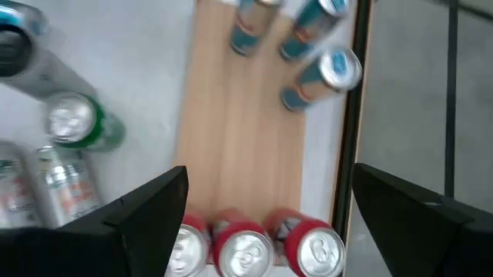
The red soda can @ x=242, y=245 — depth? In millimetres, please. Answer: Roughly 246 mm.
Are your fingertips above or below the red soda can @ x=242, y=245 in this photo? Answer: In the photo, the fingertips are above the red soda can @ x=242, y=245.
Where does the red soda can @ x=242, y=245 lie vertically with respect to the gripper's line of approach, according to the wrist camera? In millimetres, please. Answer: Just 129 mm down.
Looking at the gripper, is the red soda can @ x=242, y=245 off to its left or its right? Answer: From what I can see, left.
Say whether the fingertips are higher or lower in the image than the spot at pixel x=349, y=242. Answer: In the image, the fingertips appear higher than the spot at pixel x=349, y=242.
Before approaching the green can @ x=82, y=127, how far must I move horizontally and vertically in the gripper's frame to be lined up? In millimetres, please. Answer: Move 188 mm left and 27 mm down.
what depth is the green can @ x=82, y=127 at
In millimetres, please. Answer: Somewhere near 269 mm.
